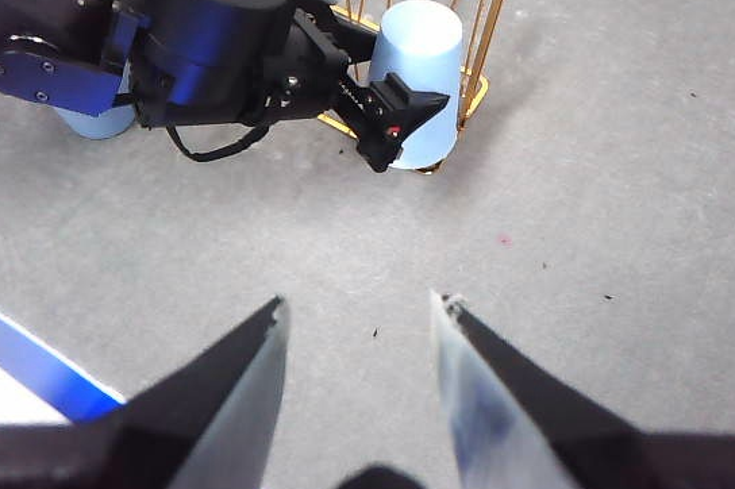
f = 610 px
In this image, how far are the gripper's fingertips from the light blue cup at 419,43? Give it in centimetres. Leave out the unit. 29.1
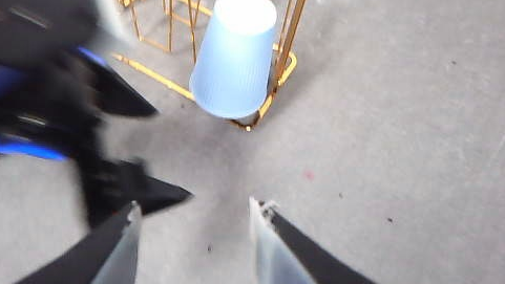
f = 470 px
In this image, how far are the gripper's fingertips from the light blue cup at 230,77? Give it in centimetres. Leave out the unit. 31.3
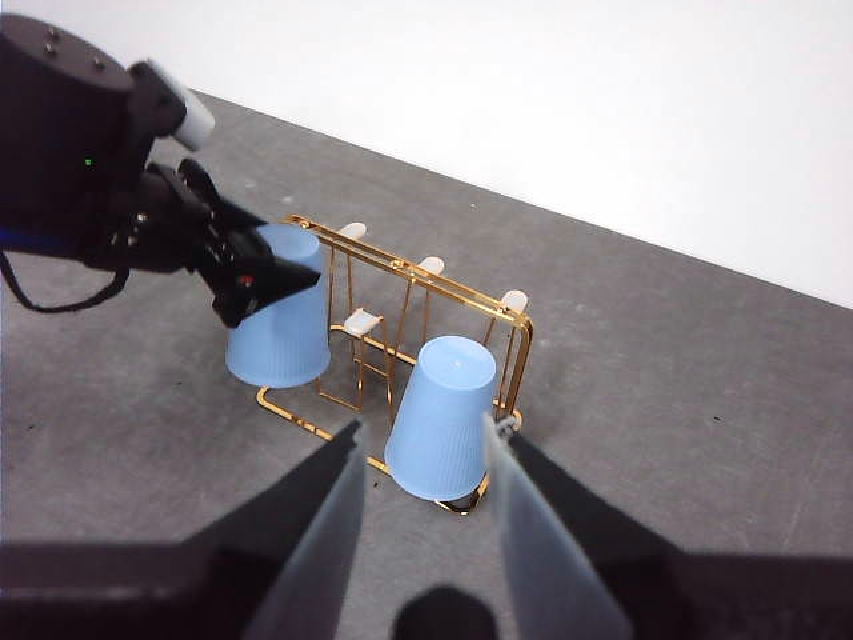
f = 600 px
In this image, how far are the gripper's fingertips from the light blue cup at 433,450? Give it in centimetres. Leave out the unit. 30.2
